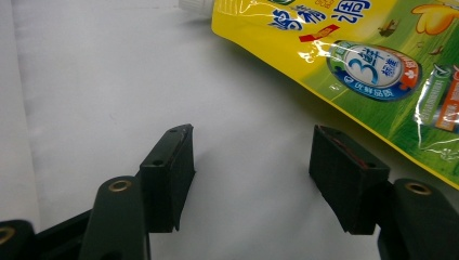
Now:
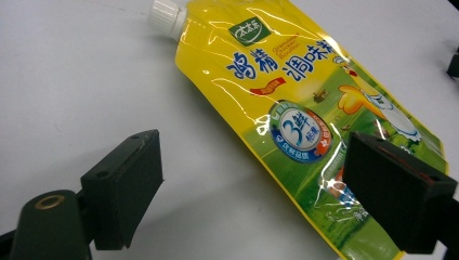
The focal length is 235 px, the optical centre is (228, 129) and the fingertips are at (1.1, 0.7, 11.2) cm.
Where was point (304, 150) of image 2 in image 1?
[385, 86]
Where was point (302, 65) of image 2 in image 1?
[355, 5]
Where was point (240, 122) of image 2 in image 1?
[297, 69]
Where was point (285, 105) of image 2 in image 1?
[346, 44]
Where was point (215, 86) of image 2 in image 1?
[259, 41]
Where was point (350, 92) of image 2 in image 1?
[430, 10]
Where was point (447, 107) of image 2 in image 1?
out of view
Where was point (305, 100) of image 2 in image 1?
[370, 37]
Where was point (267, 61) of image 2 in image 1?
[312, 13]
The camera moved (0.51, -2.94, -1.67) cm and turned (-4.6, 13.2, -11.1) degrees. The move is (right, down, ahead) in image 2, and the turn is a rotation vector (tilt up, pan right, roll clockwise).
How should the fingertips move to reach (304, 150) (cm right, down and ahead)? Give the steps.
Match in image 1: (385, 86)
Lens distortion: small
Without the rotation = (385, 86) rotated by (4.6, -13.2, 11.1) degrees = (324, 96)
Disparity in y = 96 - 150 = -54 px
Pixels from centre = 96 - 129 = -33 px
Depth = (focal length * move down - pixels from centre * move ahead) / disparity = (235 * (-2.94) - (-33) * (-1.67)) / (-54) = (-690.9 - 55.11) / (-54) = -746.01 / (-54) = 13.8 cm
Right of the camera = (x - centre x) * depth / focal length = (304 - 228) * 13.8 / 235 = 4.5 cm
Down from the camera = (y - centre y) * depth / focal length = (150 - 129) * 13.8 / 235 = 1.2 cm
From the fingertips = (right, down, depth) - fingertips = (4.5, 1.2, 13.8) - (1.1, 0.7, 11.2) = (3.4, 0.5, 2.6) cm
Is that point where the fingertips would close? no
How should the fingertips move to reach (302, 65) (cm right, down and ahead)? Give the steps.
Match in image 1: (355, 5)
Lens distortion: small
Without the rotation = (355, 5) rotated by (4.6, -13.2, 11.1) degrees = (317, 15)
Disparity in y = 15 - 65 = -50 px
Pixels from centre = 15 - 129 = -114 px
Depth = (focal length * move down - pixels from centre * move ahead) / disparity = (235 * (-2.94) - (-114) * (-1.67)) / (-50) = (-690.9 - 190.38) / (-50) = -881.28 / (-50) = 17.6 cm
Right of the camera = (x - centre x) * depth / focal length = (302 - 228) * 17.6 / 235 = 5.5 cm
Down from the camera = (y - centre y) * depth / focal length = (65 - 129) * 17.6 / 235 = -4.8 cm
From the fingertips = (right, down, depth) - fingertips = (5.5, -4.8, 17.6) - (1.1, 0.7, 11.2) = (4.4, -5.5, 6.4) cm
Is that point where the fingertips would close? no
